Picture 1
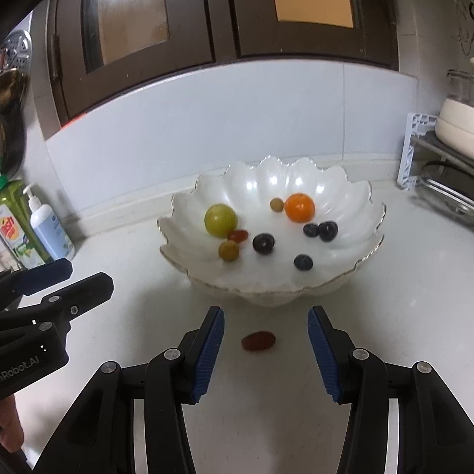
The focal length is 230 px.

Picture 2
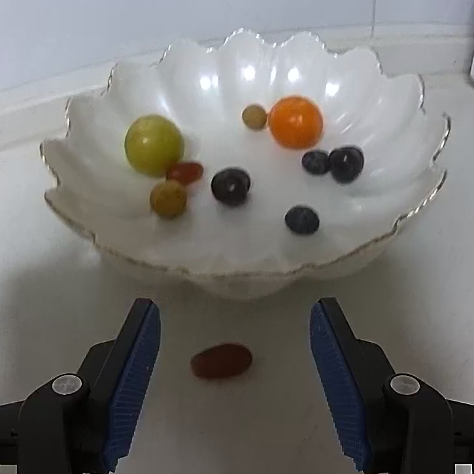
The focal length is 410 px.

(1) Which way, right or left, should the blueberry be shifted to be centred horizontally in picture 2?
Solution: left
